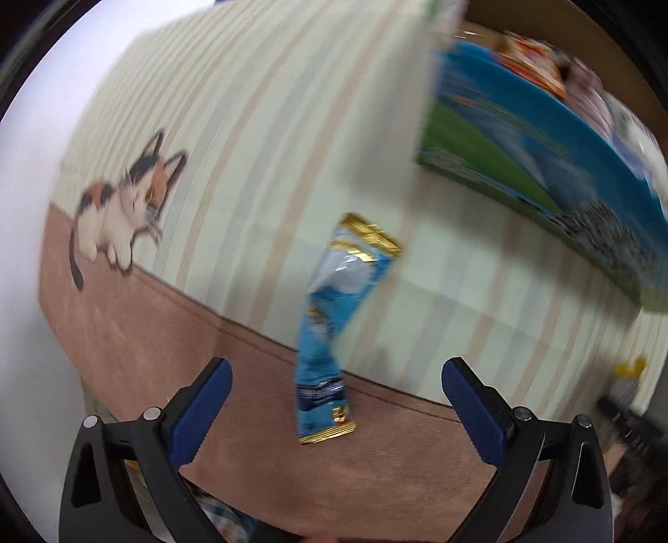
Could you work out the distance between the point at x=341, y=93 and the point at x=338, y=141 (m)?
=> 0.068
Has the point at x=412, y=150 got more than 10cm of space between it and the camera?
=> Yes
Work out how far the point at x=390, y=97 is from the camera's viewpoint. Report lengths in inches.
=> 9.0
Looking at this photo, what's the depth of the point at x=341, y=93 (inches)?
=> 9.1
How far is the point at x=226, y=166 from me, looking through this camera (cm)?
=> 24.6
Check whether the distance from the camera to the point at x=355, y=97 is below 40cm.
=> Yes
